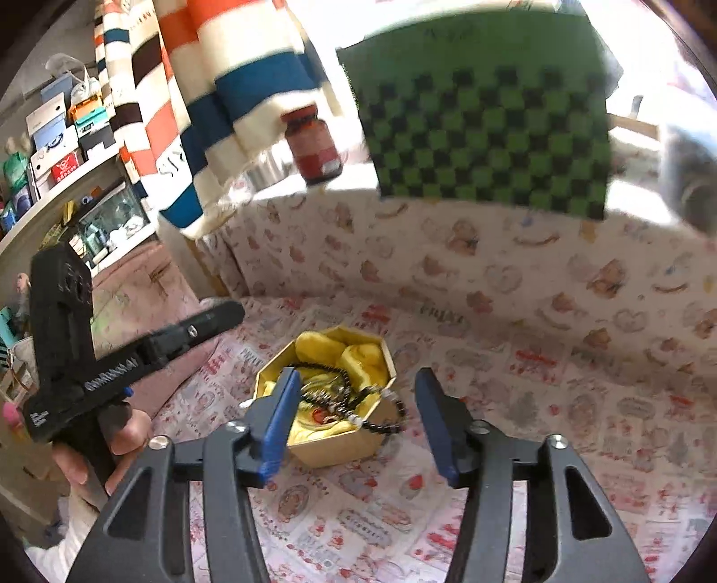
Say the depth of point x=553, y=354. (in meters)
about 0.198 m
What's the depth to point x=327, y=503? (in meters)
about 0.163 m
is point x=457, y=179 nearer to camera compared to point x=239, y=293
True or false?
true
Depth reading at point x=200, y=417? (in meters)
about 0.260 m
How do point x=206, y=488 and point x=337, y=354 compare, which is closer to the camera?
point x=206, y=488
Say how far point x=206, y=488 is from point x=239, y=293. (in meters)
about 0.601 m
